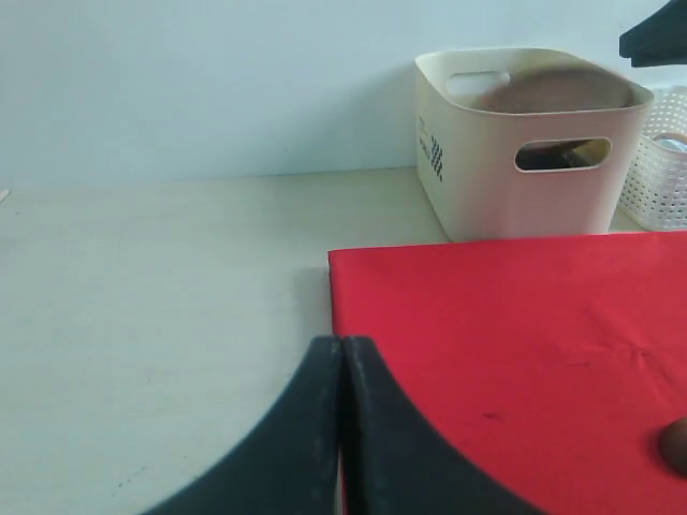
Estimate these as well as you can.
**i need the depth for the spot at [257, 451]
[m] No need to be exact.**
0.07 m or so.

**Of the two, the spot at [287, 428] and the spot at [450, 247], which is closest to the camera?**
The spot at [287, 428], I think.

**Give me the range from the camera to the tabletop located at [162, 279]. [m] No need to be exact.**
0.48 m or so.

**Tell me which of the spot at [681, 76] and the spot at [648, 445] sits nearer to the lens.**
The spot at [648, 445], it seems.

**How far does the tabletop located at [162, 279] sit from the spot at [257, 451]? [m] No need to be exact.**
Somewhere around 0.44 m.

